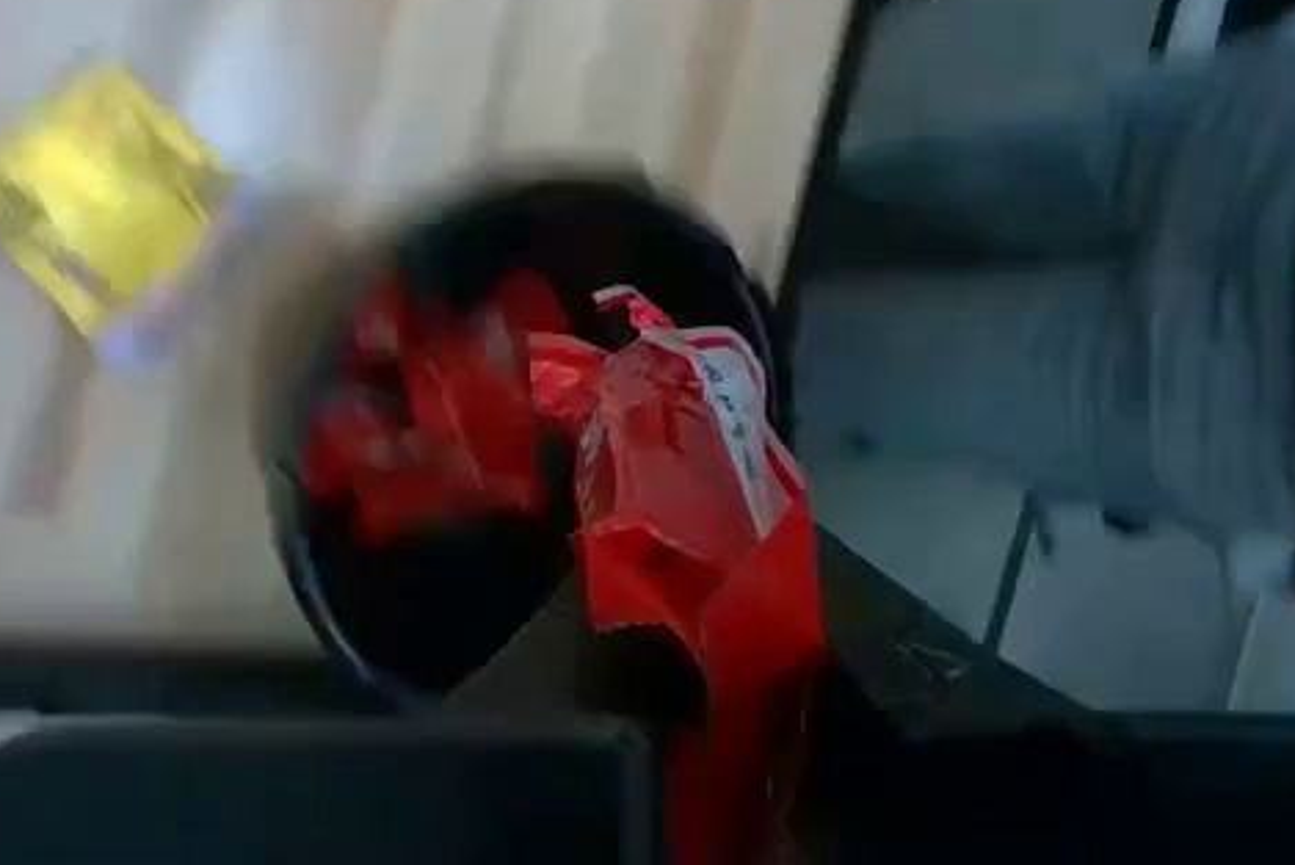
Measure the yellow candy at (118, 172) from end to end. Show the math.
Physical size ≈ 7.2 cm
Edge pixels: (25, 272), (172, 116)
Size in the image = √((172 − 25)² + (272 − 116)²) = 214 px
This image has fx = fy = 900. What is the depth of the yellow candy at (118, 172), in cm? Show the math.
Depth = focal length × physical size / size in the image = 900 × 7.2 / 214 = 30.3 cm
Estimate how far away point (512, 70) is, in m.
0.387
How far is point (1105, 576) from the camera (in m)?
2.126
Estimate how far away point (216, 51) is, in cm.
32.4
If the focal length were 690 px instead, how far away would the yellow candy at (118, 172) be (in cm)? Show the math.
Depth = focal length × physical size / size in the image = 690 × 7.2 / 214 = 23.2 cm
